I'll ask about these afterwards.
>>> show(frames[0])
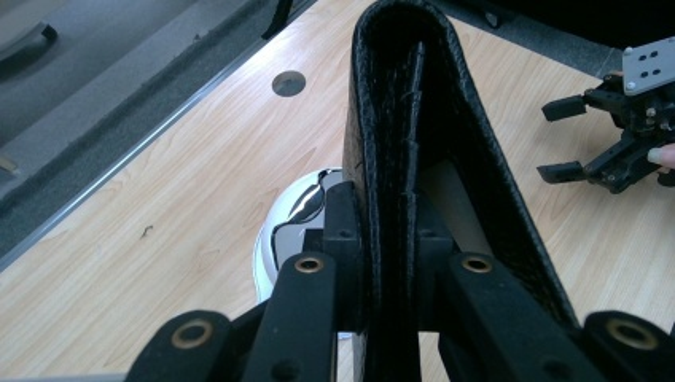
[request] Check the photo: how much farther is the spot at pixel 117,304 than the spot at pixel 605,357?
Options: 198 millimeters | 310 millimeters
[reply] 310 millimeters
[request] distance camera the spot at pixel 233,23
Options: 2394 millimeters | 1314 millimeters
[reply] 1314 millimeters
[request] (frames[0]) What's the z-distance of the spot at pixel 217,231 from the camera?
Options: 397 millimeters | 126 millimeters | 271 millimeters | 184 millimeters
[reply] 397 millimeters
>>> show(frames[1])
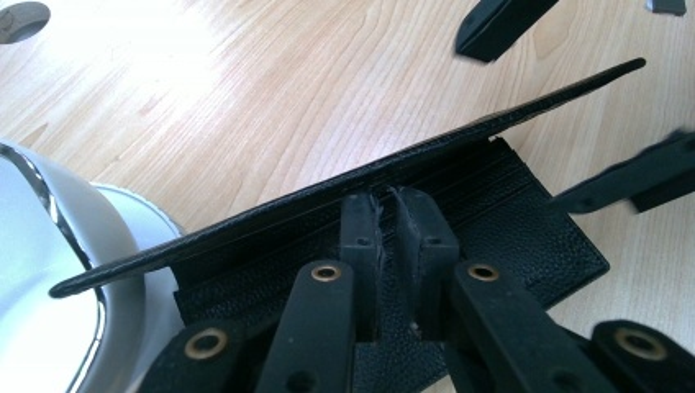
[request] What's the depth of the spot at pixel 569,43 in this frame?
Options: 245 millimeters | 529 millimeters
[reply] 245 millimeters
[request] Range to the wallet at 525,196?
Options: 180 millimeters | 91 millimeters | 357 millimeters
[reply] 180 millimeters
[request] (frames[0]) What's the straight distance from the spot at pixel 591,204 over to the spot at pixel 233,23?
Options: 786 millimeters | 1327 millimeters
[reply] 1327 millimeters
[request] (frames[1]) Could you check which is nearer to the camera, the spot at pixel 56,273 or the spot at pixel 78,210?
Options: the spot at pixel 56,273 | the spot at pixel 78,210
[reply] the spot at pixel 78,210
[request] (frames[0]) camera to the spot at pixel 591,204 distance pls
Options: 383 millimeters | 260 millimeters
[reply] 383 millimeters
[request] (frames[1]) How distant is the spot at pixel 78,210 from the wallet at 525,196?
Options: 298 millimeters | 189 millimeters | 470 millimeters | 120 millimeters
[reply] 189 millimeters
